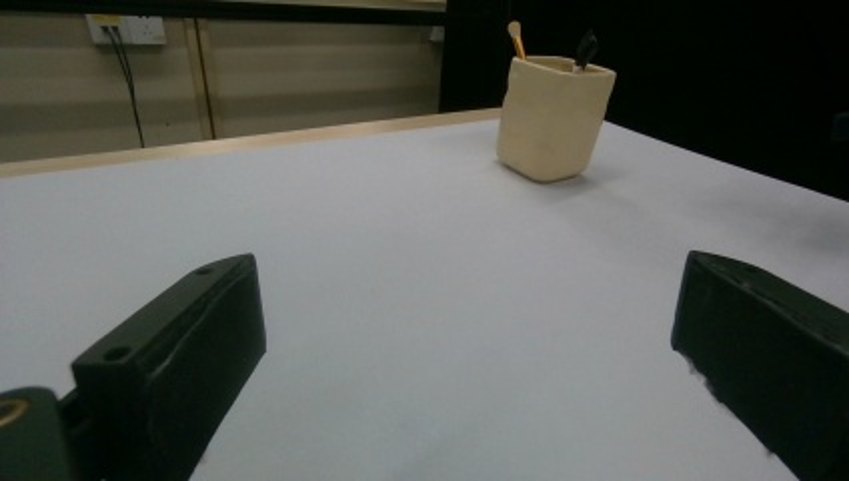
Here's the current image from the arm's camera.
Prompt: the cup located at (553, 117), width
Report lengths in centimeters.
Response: 10.1

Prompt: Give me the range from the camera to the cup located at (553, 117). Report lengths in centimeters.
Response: 40.6

